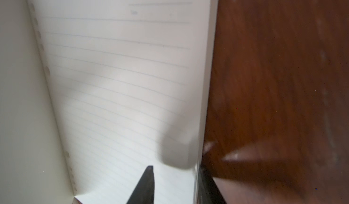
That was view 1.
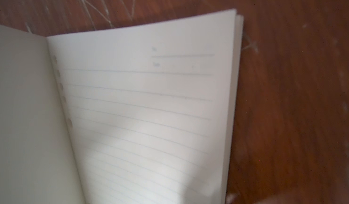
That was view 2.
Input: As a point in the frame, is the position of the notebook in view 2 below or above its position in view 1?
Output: below
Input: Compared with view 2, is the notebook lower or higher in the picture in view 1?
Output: higher
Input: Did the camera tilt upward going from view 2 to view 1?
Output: no
